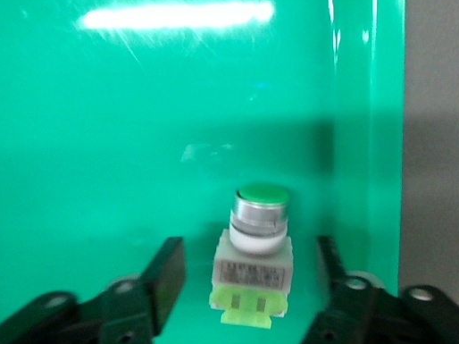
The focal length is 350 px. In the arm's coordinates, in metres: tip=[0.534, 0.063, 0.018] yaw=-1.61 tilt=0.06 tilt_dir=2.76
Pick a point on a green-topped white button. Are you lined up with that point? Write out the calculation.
Green-topped white button: at (256, 231)
Spot straight below the gripper: (250, 267)
Offset right in the picture ≈ 0.003 m
Offset up in the picture ≈ 0.020 m
Picture right, in the arm's axes = (cos(yaw), sin(yaw)) = (cos(-1.61), sin(-1.61)) = (-0.039, -0.999)
Picture up, in the arm's axes = (-sin(yaw), cos(yaw)) = (0.999, -0.039)
Move = offset right × picture right + offset up × picture up = 0.003 × (-0.039, -0.999) + 0.020 × (0.999, -0.039) = (0.020, -0.004) m
New position = tip + move = (0.534, 0.063) + (0.020, -0.004) = (0.554, 0.059) m
Length of the move = √(0.020² + (-0.004)²) = 0.02040 m
Lined up (within 0.02 m)? 0.02040 ≥ 0.02, so no
